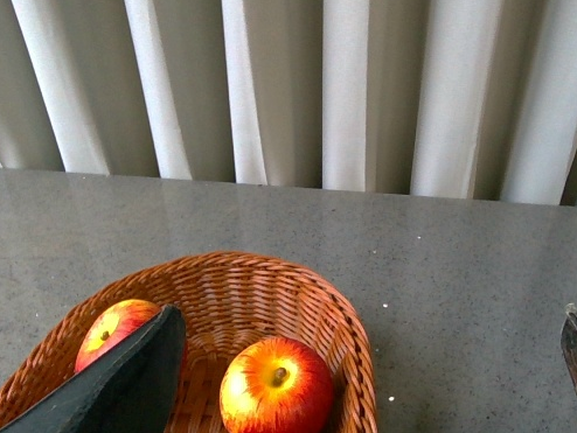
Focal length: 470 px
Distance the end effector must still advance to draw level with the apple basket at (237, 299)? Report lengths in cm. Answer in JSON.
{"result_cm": 25.0}
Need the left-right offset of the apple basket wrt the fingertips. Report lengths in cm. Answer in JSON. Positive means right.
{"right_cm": -8.7}
